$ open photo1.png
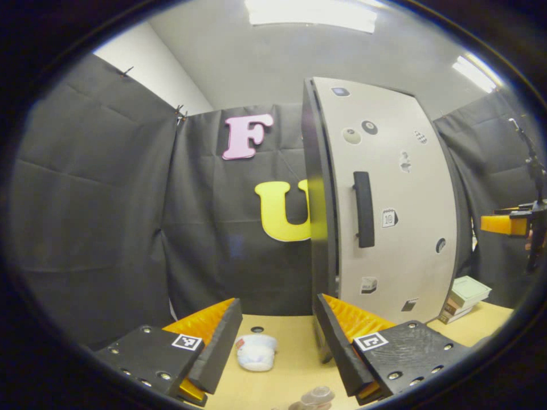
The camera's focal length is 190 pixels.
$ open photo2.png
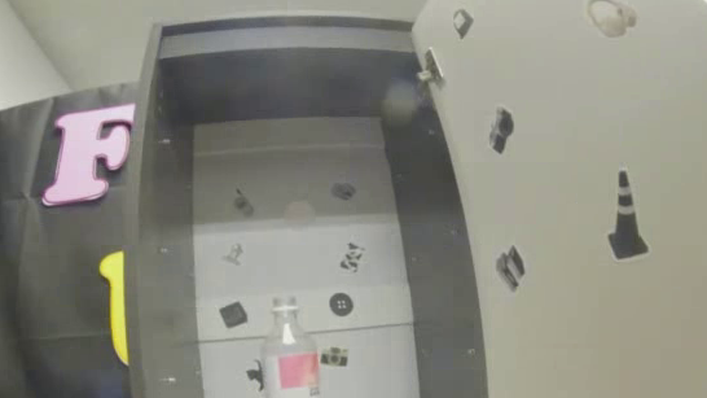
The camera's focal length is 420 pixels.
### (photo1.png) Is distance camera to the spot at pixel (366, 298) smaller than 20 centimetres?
no

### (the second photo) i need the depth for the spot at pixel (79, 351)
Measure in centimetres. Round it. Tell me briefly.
The camera is 69 centimetres from the spot at pixel (79, 351).

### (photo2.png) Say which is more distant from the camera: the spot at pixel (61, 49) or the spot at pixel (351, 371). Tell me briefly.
The spot at pixel (61, 49) lies farther out.

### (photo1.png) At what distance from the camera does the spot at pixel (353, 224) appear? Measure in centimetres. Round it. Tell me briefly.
Looks like 32 centimetres.

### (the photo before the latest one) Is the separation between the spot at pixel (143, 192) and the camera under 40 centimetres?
no

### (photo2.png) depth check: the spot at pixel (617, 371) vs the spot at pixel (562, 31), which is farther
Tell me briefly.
The spot at pixel (562, 31), by depth.

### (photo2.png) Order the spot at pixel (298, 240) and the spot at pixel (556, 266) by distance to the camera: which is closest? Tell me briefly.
The spot at pixel (556, 266) is nearer the lens.

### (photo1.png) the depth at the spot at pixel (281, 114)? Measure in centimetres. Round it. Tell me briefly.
Around 104 centimetres.

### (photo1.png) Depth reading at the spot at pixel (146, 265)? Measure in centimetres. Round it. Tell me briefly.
Its depth is about 69 centimetres.

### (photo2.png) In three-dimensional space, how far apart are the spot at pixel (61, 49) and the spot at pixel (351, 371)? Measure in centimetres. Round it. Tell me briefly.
I get 302 centimetres.

